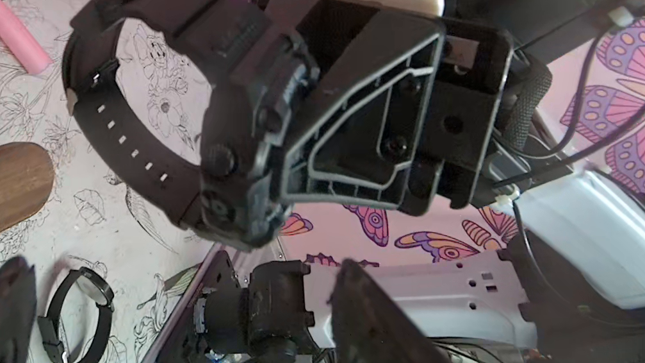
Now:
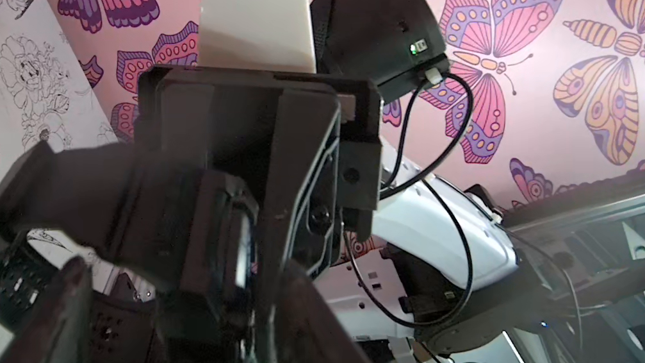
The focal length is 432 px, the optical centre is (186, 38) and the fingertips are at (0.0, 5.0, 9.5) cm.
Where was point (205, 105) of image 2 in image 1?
[305, 9]
